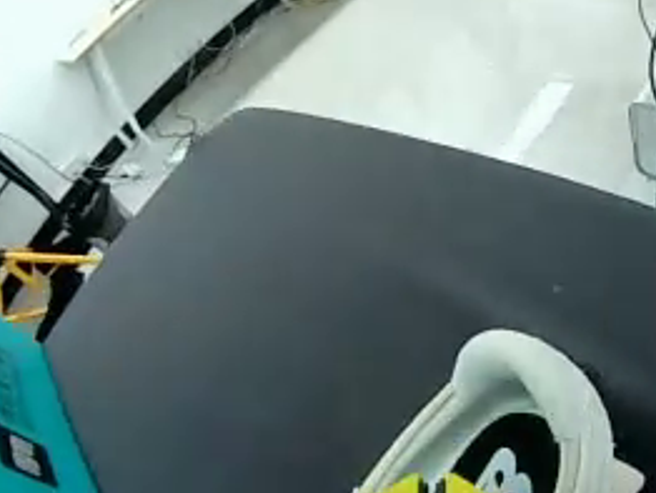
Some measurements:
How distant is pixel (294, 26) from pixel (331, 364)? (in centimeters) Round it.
285
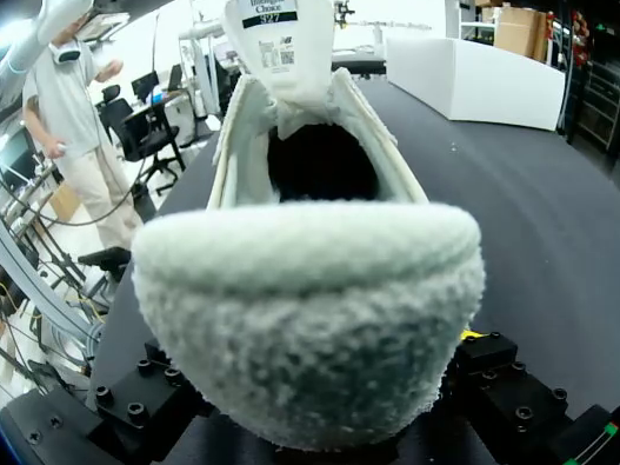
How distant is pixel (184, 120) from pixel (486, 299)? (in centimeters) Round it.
265
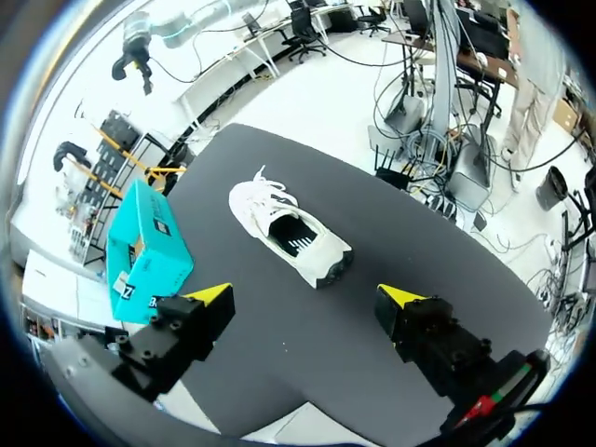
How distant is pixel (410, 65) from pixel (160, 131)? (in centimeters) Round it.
318
